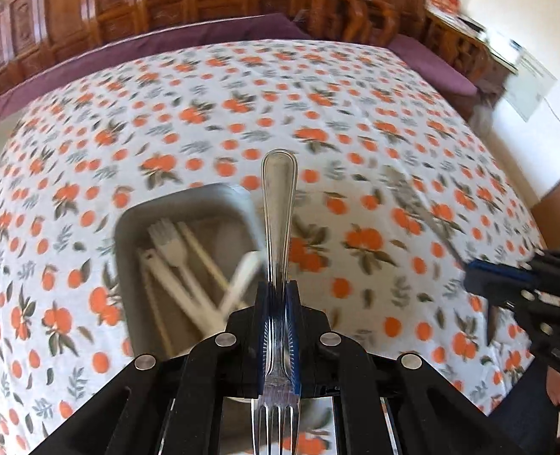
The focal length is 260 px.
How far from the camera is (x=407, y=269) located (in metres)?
0.265

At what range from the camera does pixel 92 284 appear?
0.704ft

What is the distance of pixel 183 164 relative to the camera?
298 mm

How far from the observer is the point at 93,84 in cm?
38.3

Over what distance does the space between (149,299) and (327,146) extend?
28.5cm

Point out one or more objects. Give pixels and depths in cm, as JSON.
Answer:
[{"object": "metal fork", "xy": [278, 207], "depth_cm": 14.1}, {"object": "grey tray", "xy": [126, 233], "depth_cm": 20.5}]

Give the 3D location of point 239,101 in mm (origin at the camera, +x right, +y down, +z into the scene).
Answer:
(-63, -196, 368)

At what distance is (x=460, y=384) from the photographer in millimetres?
202

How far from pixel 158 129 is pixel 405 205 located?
0.352 m

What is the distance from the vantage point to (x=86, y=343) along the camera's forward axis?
18.5 cm

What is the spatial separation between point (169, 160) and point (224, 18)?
102.1 centimetres

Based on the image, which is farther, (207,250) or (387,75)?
(387,75)

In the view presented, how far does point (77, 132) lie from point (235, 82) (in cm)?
28.7

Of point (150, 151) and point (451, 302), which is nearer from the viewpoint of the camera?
point (451, 302)

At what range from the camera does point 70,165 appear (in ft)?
0.920

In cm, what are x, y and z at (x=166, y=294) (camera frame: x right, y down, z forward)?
(-10.6, 6.3, 22.2)

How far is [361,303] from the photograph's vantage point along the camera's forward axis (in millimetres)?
242

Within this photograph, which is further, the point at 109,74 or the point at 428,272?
the point at 109,74
